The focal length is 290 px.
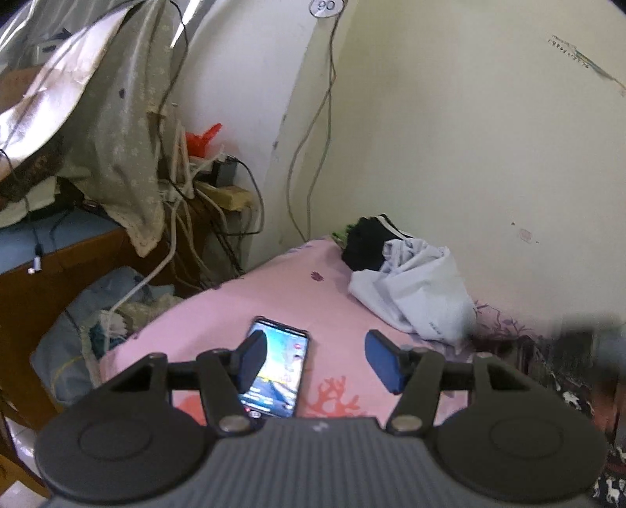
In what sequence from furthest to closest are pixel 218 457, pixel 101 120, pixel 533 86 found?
pixel 533 86 → pixel 101 120 → pixel 218 457

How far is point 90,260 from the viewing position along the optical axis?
13.76 inches

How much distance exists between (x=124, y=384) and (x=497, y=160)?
70.3 centimetres

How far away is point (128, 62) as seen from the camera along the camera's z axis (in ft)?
0.835

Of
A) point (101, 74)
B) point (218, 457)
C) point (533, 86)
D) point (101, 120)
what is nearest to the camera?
point (218, 457)

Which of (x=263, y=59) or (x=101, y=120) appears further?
(x=263, y=59)

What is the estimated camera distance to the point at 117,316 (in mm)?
311

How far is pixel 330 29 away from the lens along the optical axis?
505 mm

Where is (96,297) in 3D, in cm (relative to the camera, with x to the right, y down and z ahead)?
(-34.1, 4.1, 36.1)

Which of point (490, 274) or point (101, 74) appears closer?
point (101, 74)

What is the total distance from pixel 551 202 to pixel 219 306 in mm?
699

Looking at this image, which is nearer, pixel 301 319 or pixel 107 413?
pixel 107 413

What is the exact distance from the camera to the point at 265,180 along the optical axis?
0.611 m

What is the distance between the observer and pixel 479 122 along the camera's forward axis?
518 mm

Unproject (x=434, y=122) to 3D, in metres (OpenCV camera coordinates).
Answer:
(0.264, -0.333, 0.562)

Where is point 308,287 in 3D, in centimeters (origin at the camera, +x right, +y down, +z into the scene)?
(-1.4, 2.8, 49.1)

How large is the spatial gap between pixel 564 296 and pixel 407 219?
453 mm

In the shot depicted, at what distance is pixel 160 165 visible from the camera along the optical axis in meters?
0.417

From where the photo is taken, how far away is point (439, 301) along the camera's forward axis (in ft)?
1.536

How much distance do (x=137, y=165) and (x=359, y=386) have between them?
409 mm

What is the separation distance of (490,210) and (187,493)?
0.693 meters

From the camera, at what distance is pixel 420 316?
17.61 inches

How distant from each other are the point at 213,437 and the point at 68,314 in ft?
1.397
